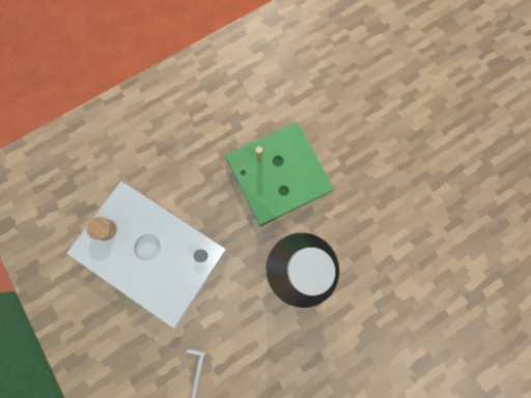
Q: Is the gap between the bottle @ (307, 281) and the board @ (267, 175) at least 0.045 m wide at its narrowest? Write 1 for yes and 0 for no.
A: 0
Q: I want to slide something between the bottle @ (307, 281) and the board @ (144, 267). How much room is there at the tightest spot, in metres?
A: ~0.047 m
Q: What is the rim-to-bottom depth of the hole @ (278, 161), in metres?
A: ~0.013 m
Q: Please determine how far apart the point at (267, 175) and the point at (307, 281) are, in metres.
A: ~0.179 m
